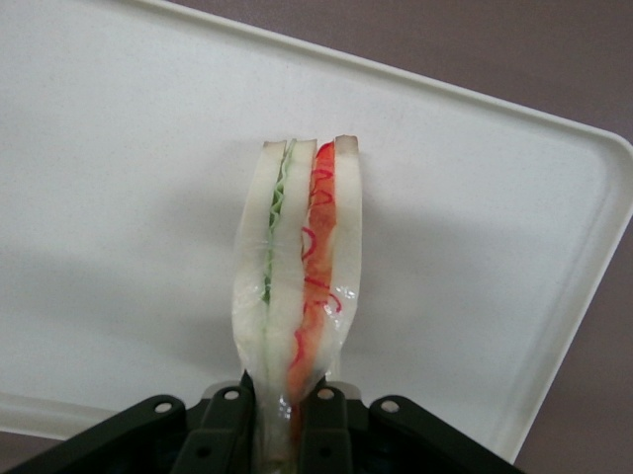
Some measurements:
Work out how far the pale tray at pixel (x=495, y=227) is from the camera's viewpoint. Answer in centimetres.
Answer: About 23.2 cm from the camera.
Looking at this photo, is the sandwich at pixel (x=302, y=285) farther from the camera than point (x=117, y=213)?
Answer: no
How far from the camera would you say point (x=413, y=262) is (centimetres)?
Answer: I'd say 23.6 cm.
